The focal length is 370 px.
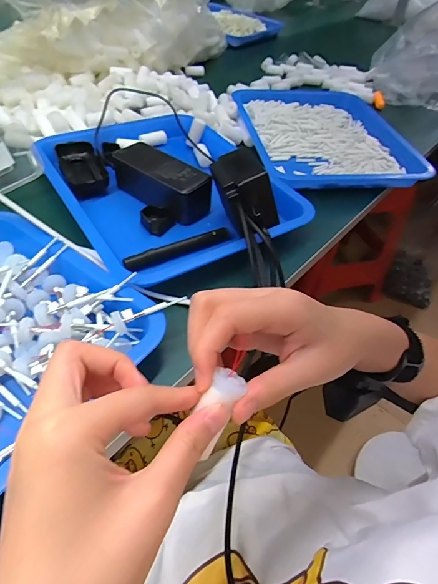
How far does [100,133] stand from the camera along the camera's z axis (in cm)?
54.4

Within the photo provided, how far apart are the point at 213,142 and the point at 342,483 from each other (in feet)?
1.606

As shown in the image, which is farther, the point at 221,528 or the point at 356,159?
the point at 356,159

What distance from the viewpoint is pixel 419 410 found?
373 mm

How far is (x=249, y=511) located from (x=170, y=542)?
0.083 meters

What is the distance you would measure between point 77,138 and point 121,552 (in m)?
0.527

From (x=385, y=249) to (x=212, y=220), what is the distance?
4.006 feet

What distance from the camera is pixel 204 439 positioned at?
7.06 inches

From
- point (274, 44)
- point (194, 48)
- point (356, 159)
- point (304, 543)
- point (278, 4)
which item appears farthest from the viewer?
point (278, 4)

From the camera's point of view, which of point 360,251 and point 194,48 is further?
point 360,251

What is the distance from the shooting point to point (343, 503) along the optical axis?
37.4cm

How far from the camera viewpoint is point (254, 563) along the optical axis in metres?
0.334

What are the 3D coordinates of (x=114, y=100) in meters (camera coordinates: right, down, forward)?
(-0.181, -0.332, 0.646)

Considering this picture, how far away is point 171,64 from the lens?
2.554 ft

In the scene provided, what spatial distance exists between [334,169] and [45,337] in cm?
48.1

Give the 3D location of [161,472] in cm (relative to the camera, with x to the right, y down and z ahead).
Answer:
(-2.5, 7.7, 16.0)

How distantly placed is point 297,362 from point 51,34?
0.761 metres

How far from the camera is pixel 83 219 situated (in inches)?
16.02

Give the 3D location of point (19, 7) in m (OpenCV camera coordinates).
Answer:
(-0.412, -0.588, 0.770)

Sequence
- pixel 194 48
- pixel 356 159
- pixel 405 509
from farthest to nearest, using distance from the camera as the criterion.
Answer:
pixel 194 48 → pixel 356 159 → pixel 405 509

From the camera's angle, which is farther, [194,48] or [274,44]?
[274,44]

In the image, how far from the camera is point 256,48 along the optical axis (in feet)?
3.404

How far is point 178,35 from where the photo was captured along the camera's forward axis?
2.400 ft
